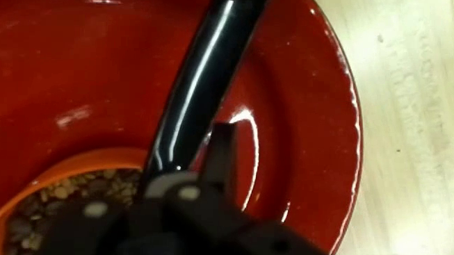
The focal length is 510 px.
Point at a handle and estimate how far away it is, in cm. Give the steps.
Location: (221, 39)
Opposite edges: (193, 39), (239, 60)
Size in pixels = √((239 - 193)² + (60 - 39)²) = 51 px
Actual size ≈ 1.9 cm
Distance from the camera = focal length × actual size / size in pixels = 510 × 1.9 / 51 = 19.0 cm
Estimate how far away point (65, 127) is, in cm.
24.4
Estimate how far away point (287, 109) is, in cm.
26.2
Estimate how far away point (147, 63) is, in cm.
24.6
